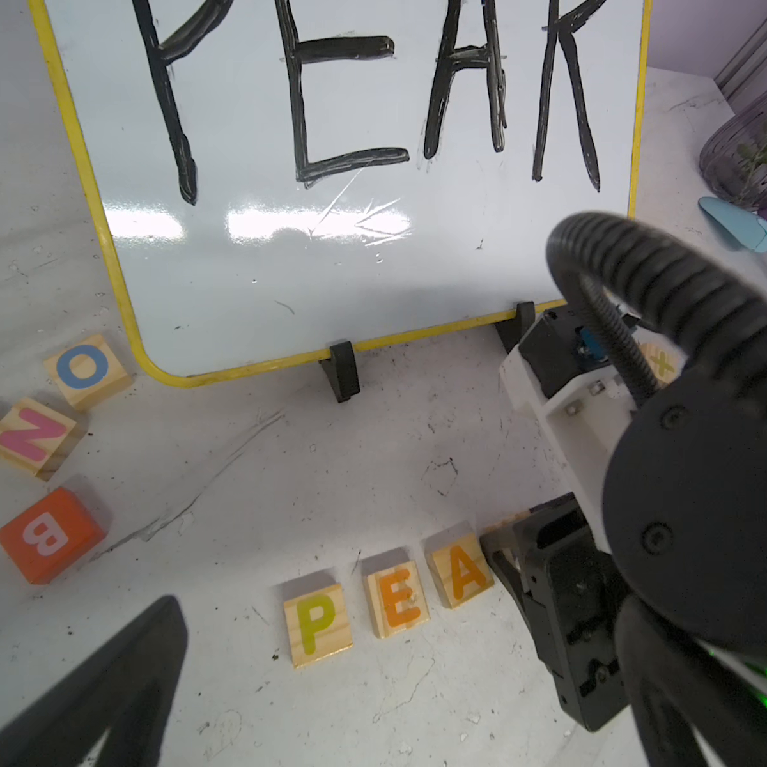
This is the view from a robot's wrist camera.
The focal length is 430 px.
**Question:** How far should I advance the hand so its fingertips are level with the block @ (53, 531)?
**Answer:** 3.5 inches

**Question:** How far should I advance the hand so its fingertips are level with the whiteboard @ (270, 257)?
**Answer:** 7.1 inches

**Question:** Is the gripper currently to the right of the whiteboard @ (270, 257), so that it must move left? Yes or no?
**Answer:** Yes

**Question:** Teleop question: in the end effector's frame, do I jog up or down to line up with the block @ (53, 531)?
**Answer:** Down

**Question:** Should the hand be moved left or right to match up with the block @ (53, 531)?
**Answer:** Left

